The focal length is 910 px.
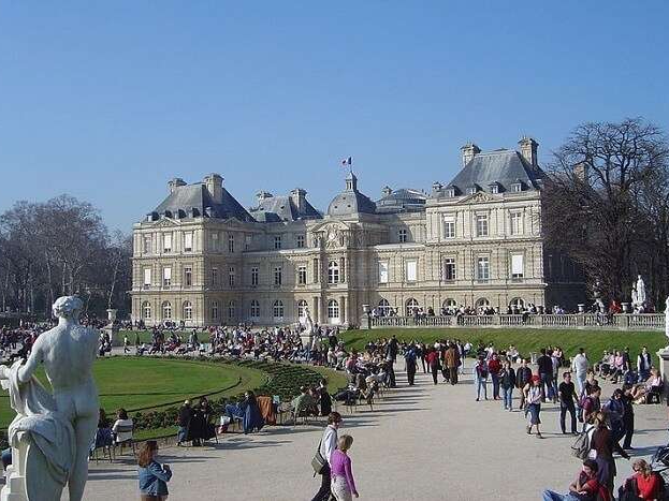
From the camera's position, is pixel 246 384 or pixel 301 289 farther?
pixel 301 289

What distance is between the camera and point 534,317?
4830 centimetres

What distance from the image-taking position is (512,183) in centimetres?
6631

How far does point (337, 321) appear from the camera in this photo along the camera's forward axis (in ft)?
254

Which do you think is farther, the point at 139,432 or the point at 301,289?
the point at 301,289

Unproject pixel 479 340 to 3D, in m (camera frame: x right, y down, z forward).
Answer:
(7.51, 4.67, 46.90)

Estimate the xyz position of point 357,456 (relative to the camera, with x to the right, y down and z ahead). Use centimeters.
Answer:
(42, 386, 1698)

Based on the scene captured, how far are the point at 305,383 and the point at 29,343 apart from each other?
2030 cm

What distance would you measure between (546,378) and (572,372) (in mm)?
6911

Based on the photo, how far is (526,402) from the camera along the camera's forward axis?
820 inches

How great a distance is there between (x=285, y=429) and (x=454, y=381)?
10657mm

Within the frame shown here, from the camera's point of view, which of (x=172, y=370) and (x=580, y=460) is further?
(x=172, y=370)

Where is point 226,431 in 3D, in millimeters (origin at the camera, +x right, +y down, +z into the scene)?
(-2502, 4188, 20948)

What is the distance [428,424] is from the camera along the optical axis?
21.2m

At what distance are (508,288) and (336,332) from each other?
1559cm

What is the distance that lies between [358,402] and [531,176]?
43883 mm

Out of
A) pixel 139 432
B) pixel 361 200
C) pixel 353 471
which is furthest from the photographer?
pixel 361 200

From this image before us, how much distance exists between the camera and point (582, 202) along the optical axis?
156 feet

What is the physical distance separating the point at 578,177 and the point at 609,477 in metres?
39.2

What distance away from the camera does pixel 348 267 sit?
7637 centimetres

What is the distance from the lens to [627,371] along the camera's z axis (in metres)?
28.5

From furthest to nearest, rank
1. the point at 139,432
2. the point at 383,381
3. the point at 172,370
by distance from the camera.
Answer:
the point at 172,370 > the point at 383,381 > the point at 139,432

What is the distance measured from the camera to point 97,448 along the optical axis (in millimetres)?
18142
